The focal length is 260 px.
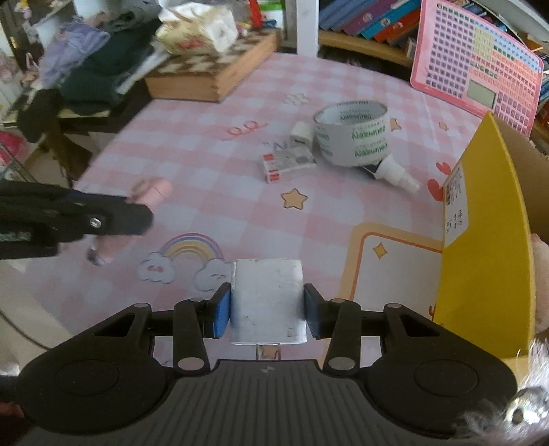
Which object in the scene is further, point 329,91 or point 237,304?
point 329,91

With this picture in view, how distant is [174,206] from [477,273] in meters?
0.286

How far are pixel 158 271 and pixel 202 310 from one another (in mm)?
145

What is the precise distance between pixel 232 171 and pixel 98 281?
0.621 feet

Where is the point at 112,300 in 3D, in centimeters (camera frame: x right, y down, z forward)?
(-14.8, 6.9, 20.9)

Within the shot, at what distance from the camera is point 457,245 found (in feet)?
0.602

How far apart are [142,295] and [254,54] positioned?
42.8cm

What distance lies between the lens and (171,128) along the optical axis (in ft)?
1.088

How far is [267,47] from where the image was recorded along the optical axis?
1.397ft

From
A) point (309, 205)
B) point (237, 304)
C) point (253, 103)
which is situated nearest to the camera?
point (237, 304)

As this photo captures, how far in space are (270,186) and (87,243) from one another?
0.220m

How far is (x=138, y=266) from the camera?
0.744 ft

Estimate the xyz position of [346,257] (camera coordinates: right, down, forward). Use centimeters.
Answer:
(7.2, 2.6, 22.1)

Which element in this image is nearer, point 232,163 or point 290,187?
point 290,187

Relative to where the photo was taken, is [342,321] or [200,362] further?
[342,321]

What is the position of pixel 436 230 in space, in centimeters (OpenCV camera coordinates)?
(18.1, 0.1, 22.9)

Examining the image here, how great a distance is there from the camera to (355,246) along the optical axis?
226 millimetres

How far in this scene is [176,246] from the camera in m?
0.235

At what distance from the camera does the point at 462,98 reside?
341 millimetres

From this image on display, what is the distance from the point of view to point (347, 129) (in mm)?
217

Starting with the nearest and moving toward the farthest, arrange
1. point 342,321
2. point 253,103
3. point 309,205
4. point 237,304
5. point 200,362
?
point 200,362 < point 342,321 < point 237,304 < point 309,205 < point 253,103

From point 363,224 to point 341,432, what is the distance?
0.223 m

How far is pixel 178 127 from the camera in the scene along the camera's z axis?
0.331 metres
